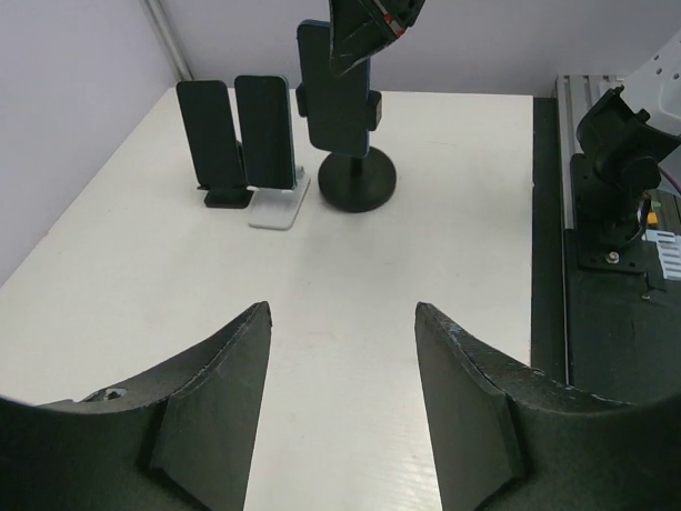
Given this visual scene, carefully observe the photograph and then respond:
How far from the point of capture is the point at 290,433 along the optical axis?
1.420 ft

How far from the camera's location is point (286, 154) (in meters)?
0.569

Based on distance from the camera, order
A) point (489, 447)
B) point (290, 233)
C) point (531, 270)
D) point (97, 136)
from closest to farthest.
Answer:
point (489, 447) → point (531, 270) → point (290, 233) → point (97, 136)

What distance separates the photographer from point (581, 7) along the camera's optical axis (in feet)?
2.133

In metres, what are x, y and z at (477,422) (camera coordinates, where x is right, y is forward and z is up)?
(0.024, 0.076, -0.030)

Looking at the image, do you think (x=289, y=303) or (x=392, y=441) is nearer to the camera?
(x=392, y=441)

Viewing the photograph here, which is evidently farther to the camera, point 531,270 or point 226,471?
point 531,270

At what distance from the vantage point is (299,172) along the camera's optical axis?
25.46 inches

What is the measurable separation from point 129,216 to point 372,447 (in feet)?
1.636

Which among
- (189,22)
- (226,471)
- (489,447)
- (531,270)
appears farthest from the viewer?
(189,22)

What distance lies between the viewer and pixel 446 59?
76.2 centimetres

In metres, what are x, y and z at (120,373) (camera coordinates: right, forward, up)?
(-0.254, 0.501, -0.136)

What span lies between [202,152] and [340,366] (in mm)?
355

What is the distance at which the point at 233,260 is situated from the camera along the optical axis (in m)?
0.584

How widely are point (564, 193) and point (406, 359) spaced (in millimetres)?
317

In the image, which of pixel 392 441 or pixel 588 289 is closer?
pixel 392 441

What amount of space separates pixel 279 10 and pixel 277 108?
340 mm

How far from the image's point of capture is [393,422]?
16.74 inches

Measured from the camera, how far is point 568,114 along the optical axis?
0.675 m

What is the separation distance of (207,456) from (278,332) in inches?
16.87

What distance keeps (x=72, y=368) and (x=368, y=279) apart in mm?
367

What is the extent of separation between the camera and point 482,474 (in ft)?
0.243

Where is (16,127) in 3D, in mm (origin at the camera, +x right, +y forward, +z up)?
(-450, 608, 178)
